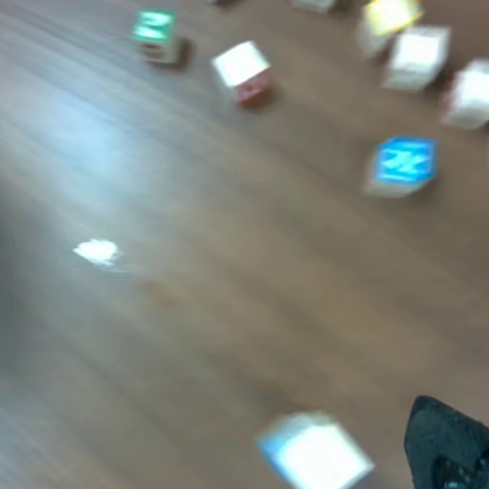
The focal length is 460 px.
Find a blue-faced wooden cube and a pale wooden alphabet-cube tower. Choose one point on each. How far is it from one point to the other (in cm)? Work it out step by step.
Blue-faced wooden cube: at (402, 166), depth: about 32.3 cm
Pale wooden alphabet-cube tower: at (479, 95), depth: about 32.4 cm
Gap across the image: about 7.6 cm
Depth gap = 32.4 - 32.3 = 0.1 cm
Distance = sqrt(gap across the image^2 + depth gap^2) = sqrt(7.6^2 + 0.1^2) = 7.6 cm
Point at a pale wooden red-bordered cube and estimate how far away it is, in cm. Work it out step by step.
Location: (240, 65)
Edges: (228, 50), (258, 96)
Apparent size = sqrt((258 - 228)^2 + (96 - 50)^2) = 55 px
Actual size: about 4.4 cm
Distance = focal length * actual size / apparent size = 460 * 4.4 / 55 = 36.8 cm
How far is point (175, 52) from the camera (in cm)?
40.3
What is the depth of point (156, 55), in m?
0.40
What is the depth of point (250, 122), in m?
0.38
